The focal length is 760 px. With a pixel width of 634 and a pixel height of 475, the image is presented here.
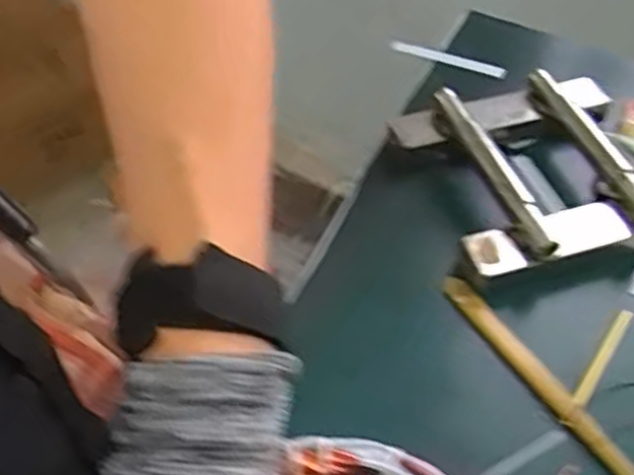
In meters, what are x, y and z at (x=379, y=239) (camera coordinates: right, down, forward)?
(0.047, 0.001, 0.575)

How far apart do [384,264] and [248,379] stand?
12.83 inches

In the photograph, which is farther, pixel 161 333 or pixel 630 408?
pixel 630 408

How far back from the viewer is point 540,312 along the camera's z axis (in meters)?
0.56

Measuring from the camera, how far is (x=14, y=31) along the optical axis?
148.1 cm

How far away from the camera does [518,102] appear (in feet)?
2.16

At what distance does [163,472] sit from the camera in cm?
22.6

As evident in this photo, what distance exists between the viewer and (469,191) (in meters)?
0.62

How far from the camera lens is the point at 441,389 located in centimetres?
50.3

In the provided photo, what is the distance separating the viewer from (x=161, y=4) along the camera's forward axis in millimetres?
276

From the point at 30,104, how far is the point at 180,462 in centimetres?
140.5

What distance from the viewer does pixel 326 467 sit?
0.937 feet

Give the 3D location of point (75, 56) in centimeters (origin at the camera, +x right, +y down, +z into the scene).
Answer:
(-45.5, -34.3, 146.7)

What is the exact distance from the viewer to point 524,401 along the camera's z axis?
49.1 cm

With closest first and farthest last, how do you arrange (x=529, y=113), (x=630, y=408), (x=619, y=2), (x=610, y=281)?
(x=630, y=408) < (x=610, y=281) < (x=529, y=113) < (x=619, y=2)

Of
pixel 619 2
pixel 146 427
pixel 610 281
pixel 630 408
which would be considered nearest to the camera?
pixel 146 427

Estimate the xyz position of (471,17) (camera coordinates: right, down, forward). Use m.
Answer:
(0.160, -0.227, 0.781)

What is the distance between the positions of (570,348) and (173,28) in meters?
0.37

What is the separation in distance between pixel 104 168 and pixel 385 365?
43.58 inches

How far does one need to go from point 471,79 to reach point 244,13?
49.0 cm

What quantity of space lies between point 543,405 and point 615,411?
0.186 feet

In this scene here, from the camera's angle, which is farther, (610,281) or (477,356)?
(610,281)

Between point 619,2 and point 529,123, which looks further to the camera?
point 619,2
